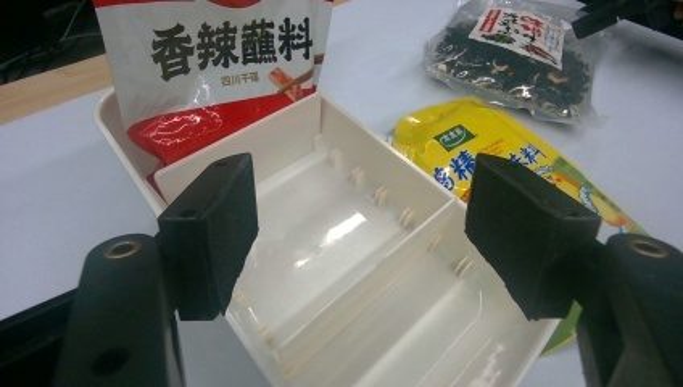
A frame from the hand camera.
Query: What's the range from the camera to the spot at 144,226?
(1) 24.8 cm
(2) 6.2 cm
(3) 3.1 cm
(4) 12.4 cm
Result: 1
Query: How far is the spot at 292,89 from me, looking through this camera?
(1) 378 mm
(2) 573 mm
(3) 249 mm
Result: 3
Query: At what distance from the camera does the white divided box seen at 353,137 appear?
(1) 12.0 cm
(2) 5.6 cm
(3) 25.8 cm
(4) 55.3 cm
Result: 3
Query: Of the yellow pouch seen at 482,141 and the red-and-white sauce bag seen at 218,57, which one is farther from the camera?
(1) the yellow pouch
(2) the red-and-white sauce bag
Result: 1
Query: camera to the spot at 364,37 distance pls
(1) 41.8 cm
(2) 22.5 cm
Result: 1
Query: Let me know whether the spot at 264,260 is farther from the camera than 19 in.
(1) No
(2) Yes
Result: 1
